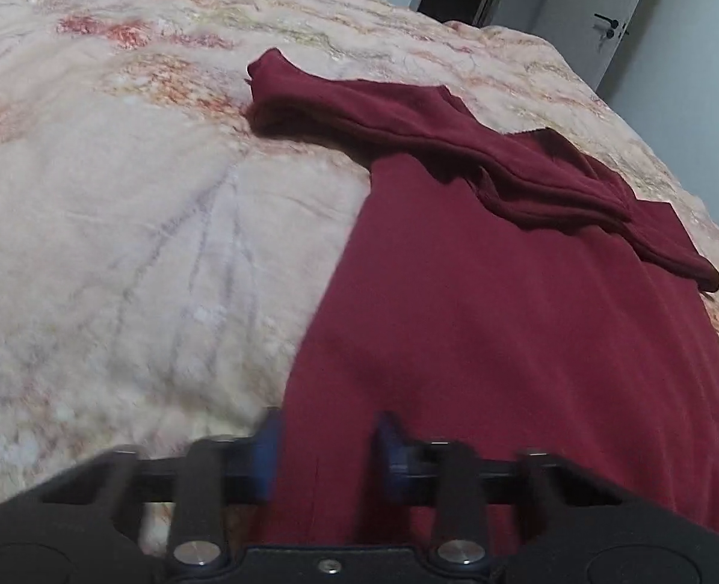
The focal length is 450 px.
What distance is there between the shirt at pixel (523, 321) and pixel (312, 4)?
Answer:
102 cm
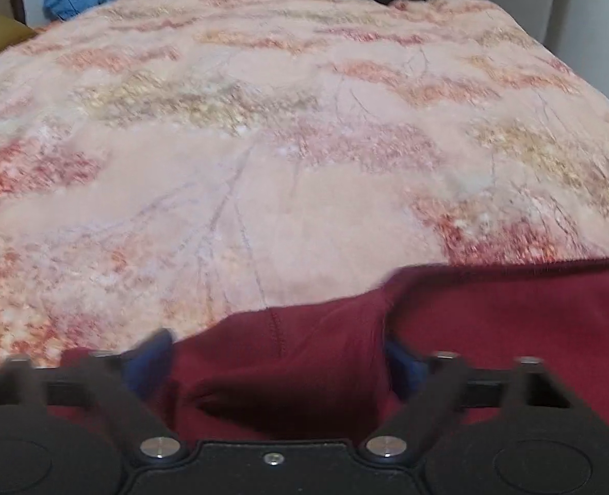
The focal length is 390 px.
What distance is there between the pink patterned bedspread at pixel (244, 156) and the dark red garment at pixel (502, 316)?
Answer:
25 cm
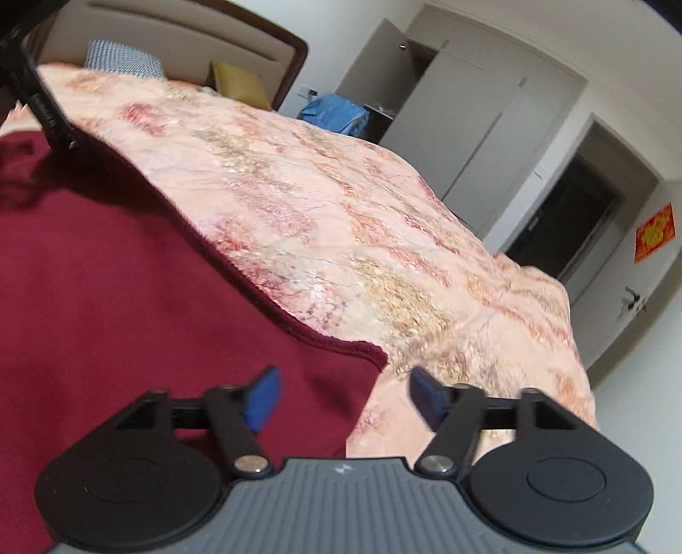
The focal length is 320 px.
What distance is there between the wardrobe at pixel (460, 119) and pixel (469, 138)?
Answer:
19 cm
